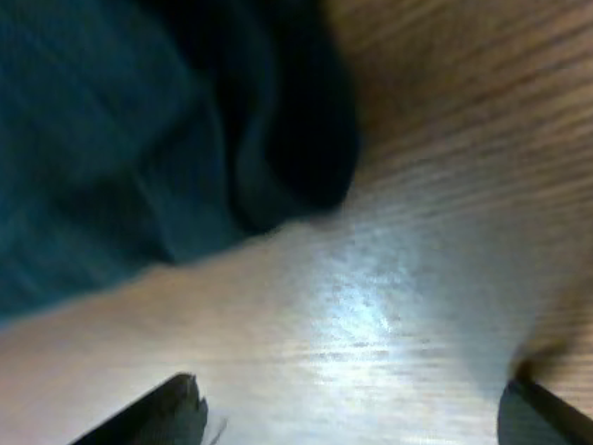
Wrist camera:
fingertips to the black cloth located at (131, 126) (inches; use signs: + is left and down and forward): [1.8, -2.0, 0.9]
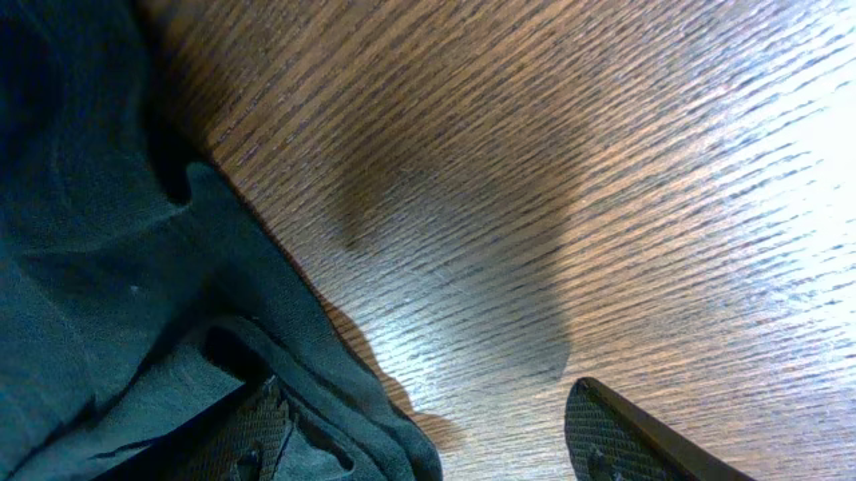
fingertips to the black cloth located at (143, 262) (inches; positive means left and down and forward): [2.9, -0.7, 1.2]
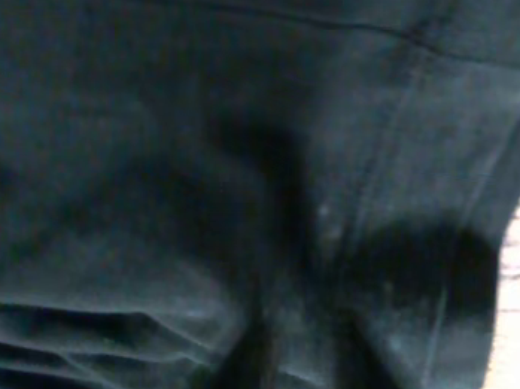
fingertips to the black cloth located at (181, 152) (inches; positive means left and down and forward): [1.1, -1.0, 1.2]
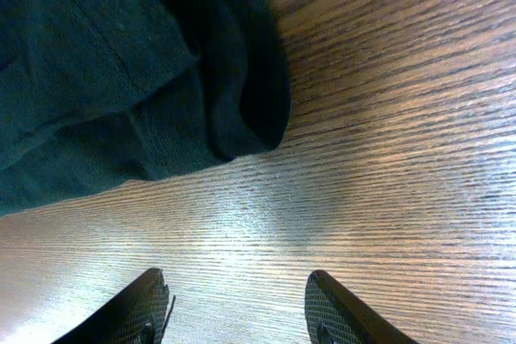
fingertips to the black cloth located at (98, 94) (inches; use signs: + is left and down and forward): [1.6, -2.1, 0.9]
